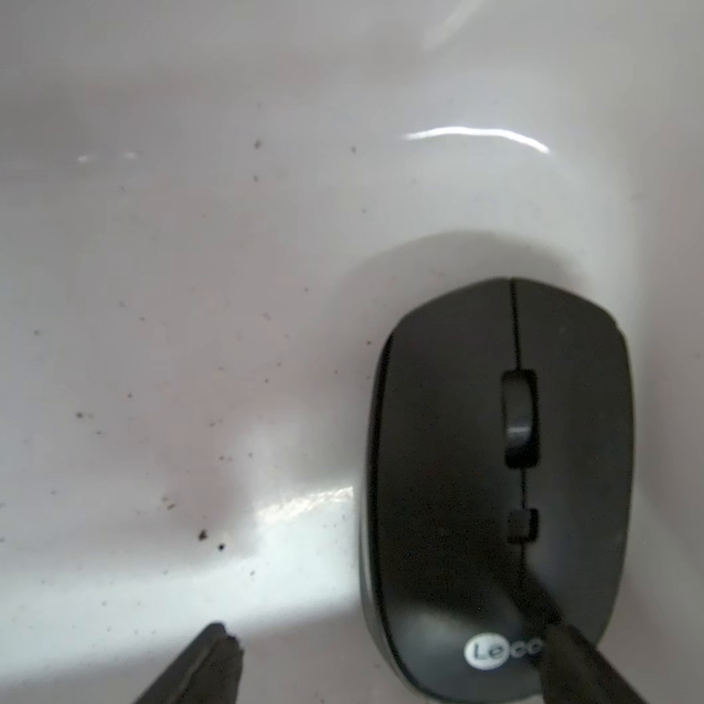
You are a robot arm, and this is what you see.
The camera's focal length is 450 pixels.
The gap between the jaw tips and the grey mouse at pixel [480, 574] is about 1.1 in.
